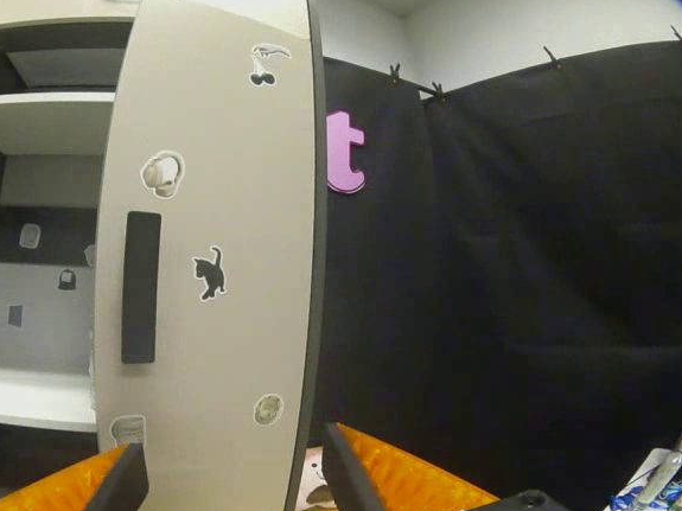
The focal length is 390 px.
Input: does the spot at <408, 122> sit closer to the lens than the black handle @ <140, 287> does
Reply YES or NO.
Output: NO
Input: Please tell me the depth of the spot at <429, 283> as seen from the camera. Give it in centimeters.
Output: 125.9cm
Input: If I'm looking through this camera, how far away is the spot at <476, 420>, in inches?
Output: 44.7in
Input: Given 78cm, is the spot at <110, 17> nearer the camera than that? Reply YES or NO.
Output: YES
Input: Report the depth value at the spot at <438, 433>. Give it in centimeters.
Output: 121.6cm
